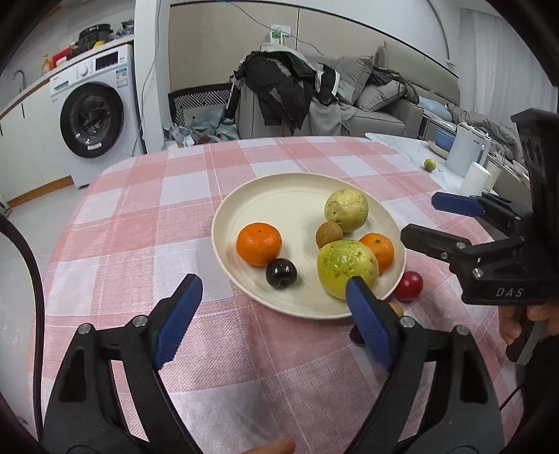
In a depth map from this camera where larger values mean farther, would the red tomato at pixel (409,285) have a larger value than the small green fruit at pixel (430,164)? no
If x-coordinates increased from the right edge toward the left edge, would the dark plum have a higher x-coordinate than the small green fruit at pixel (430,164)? yes
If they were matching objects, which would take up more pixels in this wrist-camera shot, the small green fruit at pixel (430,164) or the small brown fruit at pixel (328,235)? the small brown fruit
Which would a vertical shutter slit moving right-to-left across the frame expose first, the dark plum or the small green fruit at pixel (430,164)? the small green fruit
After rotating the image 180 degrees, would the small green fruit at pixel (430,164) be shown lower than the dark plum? yes
